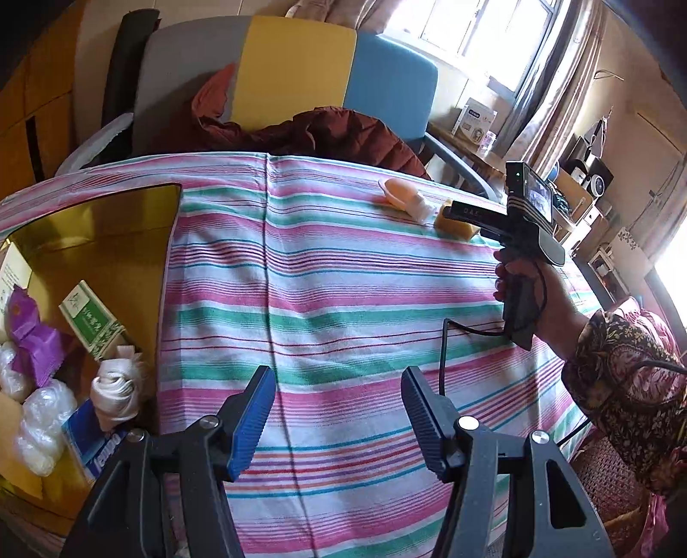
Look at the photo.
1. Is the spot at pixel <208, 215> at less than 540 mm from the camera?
Yes
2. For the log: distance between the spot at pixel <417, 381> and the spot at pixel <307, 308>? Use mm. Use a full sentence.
The Euclidean distance from the spot at pixel <417, 381> to the spot at pixel <307, 308> measures 131 mm.
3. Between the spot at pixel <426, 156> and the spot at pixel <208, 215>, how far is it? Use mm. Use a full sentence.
Measured in 3D, the distance from the spot at pixel <208, 215> to the spot at pixel <426, 156> is 1364 mm.
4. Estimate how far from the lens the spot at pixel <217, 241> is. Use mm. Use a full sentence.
From the viewpoint of this photo, the spot at pixel <217, 241> is 228 mm away.
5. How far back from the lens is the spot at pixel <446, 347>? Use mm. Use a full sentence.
Measured from the camera, the spot at pixel <446, 347> is 227 mm away.
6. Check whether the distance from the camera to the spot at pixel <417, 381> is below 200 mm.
Yes
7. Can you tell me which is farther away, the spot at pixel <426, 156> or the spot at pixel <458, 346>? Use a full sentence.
Between the spot at pixel <426, 156> and the spot at pixel <458, 346>, the object deeper in the scene is the spot at pixel <426, 156>.
